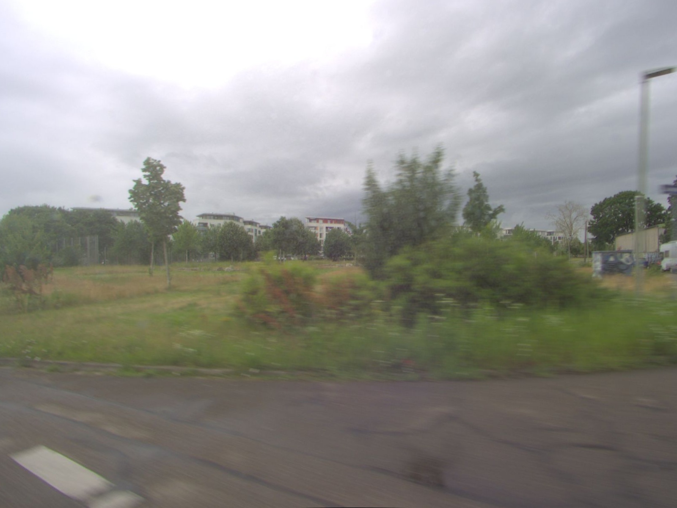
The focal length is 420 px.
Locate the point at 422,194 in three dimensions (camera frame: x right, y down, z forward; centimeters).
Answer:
(200, -134, 977)

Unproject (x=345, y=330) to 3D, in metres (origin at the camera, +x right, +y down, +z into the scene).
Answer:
(0.12, 1.15, 6.49)

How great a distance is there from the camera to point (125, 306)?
11.6 meters

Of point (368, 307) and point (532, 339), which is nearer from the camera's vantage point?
point (532, 339)

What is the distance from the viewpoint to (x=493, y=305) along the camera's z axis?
7810 mm

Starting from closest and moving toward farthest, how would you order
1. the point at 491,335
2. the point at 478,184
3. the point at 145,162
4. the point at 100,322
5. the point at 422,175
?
1. the point at 491,335
2. the point at 100,322
3. the point at 422,175
4. the point at 145,162
5. the point at 478,184

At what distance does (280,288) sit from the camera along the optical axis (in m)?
6.91

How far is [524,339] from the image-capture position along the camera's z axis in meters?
6.12

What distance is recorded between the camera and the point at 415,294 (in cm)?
780

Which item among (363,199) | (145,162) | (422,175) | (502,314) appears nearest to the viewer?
(502,314)

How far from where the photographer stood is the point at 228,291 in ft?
56.6

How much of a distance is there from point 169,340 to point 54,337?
2.21 metres

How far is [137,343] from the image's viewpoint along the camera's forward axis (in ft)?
22.9

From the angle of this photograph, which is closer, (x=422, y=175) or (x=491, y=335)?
(x=491, y=335)

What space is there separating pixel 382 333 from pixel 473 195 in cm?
2310

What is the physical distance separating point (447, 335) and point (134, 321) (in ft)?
21.4

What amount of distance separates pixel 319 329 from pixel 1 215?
280 ft

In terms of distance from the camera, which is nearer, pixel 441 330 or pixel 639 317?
pixel 441 330

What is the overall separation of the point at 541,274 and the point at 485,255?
118 cm

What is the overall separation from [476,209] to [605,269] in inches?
320

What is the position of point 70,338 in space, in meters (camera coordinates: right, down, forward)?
(-4.60, 1.39, 7.27)

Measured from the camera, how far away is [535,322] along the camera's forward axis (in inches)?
263

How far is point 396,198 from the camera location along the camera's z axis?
932 cm
